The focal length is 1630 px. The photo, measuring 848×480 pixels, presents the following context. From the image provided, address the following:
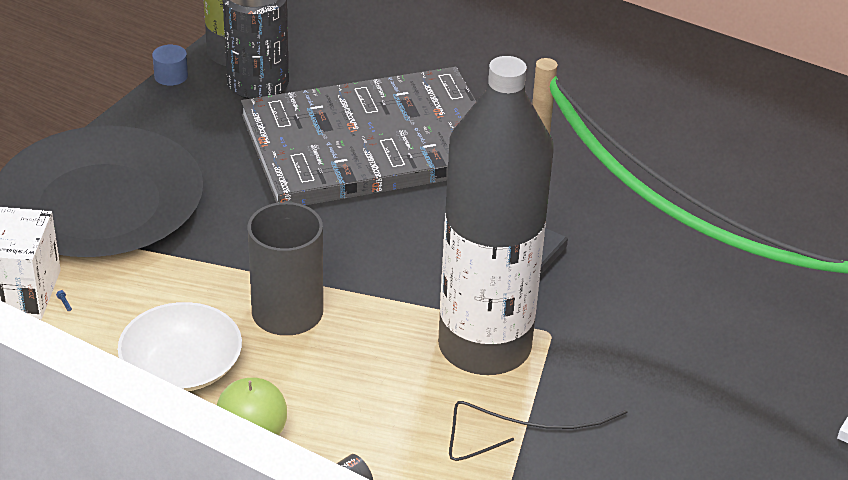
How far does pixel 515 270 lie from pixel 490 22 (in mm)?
597

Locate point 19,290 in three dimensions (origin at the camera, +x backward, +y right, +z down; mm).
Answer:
(-1498, -372, 47)

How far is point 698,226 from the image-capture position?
4.829 feet

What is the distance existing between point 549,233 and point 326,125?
11.06 inches

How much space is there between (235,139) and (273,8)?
0.145m

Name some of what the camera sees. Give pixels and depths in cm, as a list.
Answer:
- bottle [494,226]: 137.0 cm
- mug [286,271]: 146.4 cm

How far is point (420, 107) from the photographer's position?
1765 millimetres

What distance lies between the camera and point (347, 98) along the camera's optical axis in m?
1.773

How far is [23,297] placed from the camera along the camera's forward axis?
1503 mm

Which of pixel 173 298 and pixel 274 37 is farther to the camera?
pixel 274 37

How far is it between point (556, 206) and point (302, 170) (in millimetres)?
264

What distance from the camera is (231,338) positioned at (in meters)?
1.485

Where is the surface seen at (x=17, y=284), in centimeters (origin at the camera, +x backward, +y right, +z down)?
(-149.3, -37.3, 4.1)

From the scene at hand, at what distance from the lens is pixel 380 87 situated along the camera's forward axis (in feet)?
5.875

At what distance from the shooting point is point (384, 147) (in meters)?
1.709

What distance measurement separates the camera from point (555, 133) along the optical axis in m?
1.771

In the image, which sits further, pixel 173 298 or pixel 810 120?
pixel 810 120

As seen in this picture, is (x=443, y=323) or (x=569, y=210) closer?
(x=443, y=323)
